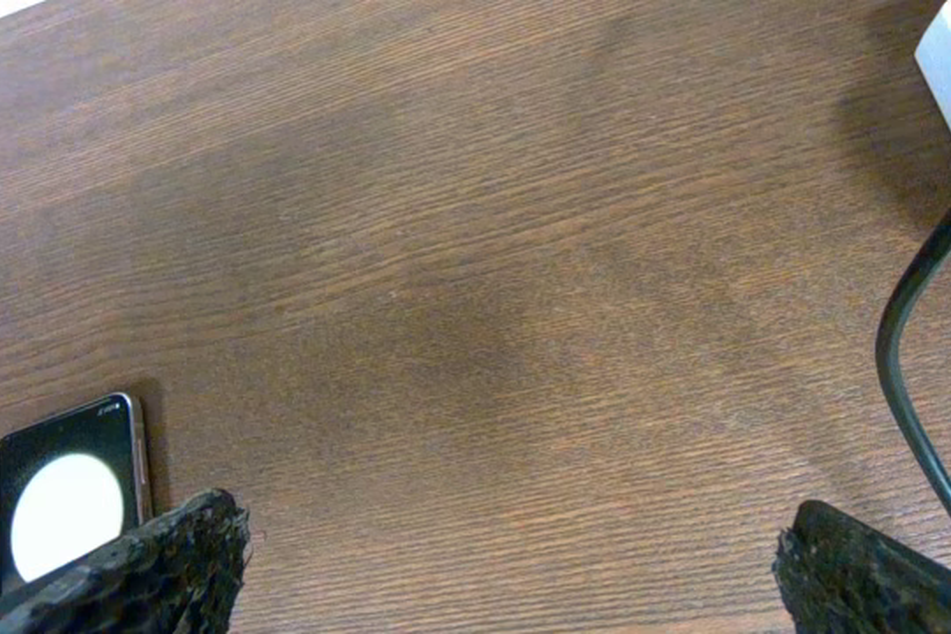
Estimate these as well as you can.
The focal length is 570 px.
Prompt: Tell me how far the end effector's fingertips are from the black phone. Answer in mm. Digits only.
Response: 245

